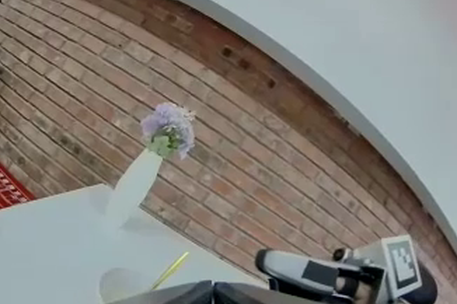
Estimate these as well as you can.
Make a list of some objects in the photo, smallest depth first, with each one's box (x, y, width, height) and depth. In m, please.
- purple flower: [140, 102, 55, 56], 0.438 m
- white vase: [105, 150, 58, 80], 0.482 m

